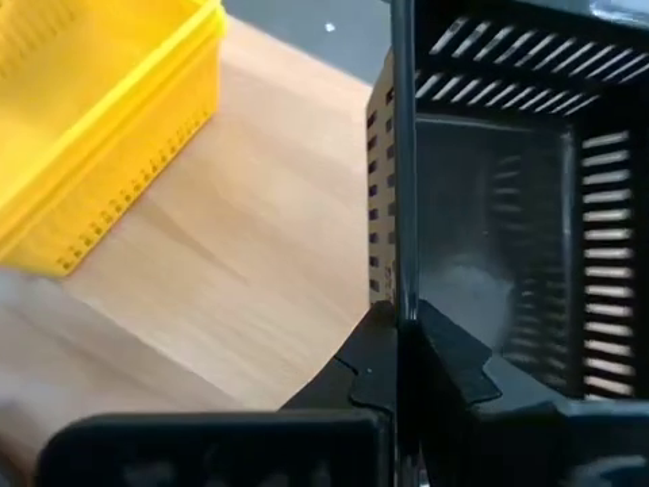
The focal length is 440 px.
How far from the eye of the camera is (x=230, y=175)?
0.251 meters

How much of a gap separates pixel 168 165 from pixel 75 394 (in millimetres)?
208

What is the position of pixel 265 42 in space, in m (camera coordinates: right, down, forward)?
(-0.038, -0.131, 0.290)

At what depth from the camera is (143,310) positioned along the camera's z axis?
219 mm

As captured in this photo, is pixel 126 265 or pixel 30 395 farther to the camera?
pixel 30 395

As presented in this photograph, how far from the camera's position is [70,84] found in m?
0.259

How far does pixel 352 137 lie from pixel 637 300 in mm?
170

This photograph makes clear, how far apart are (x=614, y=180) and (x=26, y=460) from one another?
40.5 centimetres

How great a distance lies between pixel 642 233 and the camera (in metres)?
0.152

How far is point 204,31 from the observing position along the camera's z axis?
208mm

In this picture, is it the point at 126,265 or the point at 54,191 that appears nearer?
the point at 54,191

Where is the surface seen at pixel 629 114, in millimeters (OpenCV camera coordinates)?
(115, -49, 156)

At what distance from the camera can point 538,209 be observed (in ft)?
0.559

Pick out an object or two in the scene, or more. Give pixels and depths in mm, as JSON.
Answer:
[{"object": "black basket", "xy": [568, 244], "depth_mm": 171}, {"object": "wooden shelf", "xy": [217, 298], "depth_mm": 222}, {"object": "yellow basket", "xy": [68, 135], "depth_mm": 173}]

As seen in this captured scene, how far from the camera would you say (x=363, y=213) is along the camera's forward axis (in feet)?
0.791

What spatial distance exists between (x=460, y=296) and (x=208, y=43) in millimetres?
165

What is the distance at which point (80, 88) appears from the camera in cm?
25.9

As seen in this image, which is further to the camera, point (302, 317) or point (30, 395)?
point (30, 395)
